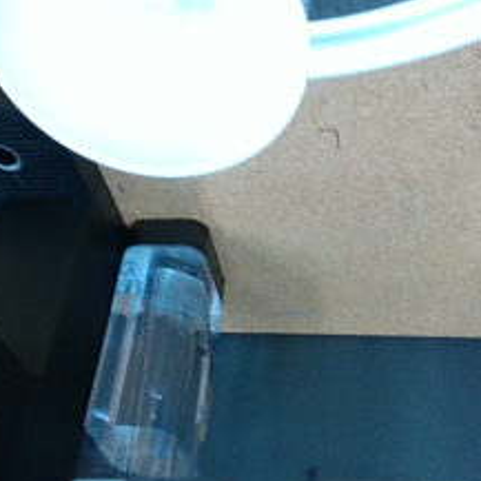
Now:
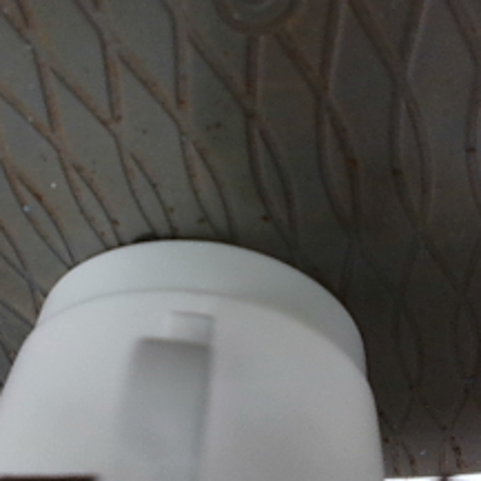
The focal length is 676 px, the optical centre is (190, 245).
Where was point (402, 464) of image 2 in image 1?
[344, 5]
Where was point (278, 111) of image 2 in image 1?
out of view
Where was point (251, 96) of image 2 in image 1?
out of view
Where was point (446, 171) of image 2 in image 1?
out of view
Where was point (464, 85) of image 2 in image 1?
out of view
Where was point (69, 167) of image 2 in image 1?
out of view
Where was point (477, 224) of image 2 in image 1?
out of view
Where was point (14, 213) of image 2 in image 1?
out of view
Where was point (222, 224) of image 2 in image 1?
out of view
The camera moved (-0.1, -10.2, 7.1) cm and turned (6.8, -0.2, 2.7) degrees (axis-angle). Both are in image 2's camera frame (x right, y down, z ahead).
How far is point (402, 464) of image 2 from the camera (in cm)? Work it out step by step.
In image 1: (344, 5)
Lens distortion: small
Without the rotation = (344, 5) rotated by (-6.8, 0.2, -2.7) degrees = (332, 85)
Shift in y = 85 − 464 = -379 px
Pixels from centre = 85 − 245 = -160 px
Depth = (focal length × move down − pixels from centre × move ahead) ÷ shift = (676 × (-10.2) − (-160) × 7.1) ÷ (-379) = (-6895.2 − (-1136)) ÷ (-379) = -5759.2 ÷ (-379) = 15.2 cm
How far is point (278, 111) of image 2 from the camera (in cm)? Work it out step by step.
In image 1: out of view, so can't triangulate
Depth by eye ≈ 9.3 cm
